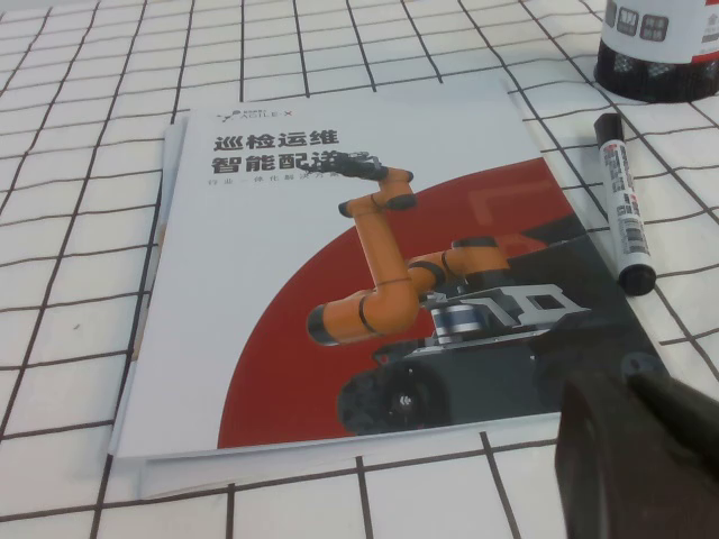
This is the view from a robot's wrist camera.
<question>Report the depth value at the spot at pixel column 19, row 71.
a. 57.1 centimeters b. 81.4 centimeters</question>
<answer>a.</answer>
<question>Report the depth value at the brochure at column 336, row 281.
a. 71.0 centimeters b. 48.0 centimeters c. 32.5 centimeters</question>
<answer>c.</answer>
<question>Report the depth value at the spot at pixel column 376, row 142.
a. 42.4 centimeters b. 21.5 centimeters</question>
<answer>a.</answer>
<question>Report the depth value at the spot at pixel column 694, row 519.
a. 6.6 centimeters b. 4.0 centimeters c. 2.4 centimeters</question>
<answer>a.</answer>
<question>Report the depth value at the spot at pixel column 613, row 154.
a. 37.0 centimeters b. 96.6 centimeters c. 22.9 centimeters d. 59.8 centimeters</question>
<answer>a.</answer>
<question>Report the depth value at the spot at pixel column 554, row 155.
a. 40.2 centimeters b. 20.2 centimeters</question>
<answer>a.</answer>
